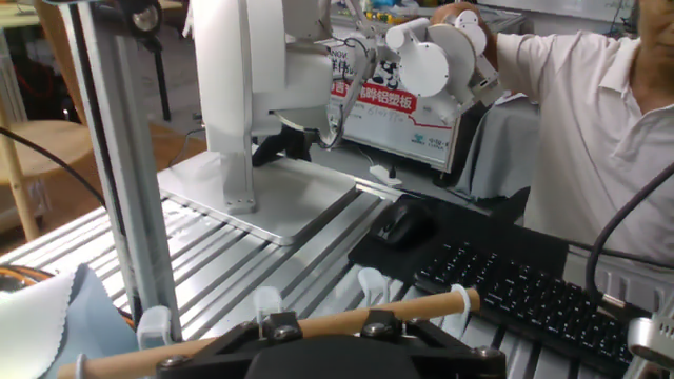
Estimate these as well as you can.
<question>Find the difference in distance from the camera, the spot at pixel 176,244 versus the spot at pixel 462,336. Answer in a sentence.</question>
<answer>Relative to the camera, the spot at pixel 176,244 is deeper than the spot at pixel 462,336 by 116 millimeters.</answer>
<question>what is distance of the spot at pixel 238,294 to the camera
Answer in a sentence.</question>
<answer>The image puts the spot at pixel 238,294 at a depth of 573 millimeters.</answer>
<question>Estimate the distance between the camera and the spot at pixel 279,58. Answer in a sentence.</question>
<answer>In this image, the depth of the spot at pixel 279,58 is roughly 604 millimeters.</answer>
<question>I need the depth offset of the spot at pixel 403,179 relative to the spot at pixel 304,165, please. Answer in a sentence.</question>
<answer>The front-to-back separation from the spot at pixel 304,165 back to the spot at pixel 403,179 is 1948 millimeters.</answer>
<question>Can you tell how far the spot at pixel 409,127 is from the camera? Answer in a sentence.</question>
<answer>The distance between the lens and the spot at pixel 409,127 is 2712 millimeters.</answer>
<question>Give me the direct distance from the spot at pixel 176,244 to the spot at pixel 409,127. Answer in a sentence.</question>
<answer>From the spot at pixel 176,244 to the spot at pixel 409,127 it is 2192 millimeters.</answer>
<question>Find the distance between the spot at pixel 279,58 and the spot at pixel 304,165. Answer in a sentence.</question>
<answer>The segment joining the spot at pixel 279,58 and the spot at pixel 304,165 has a length of 278 millimeters.</answer>
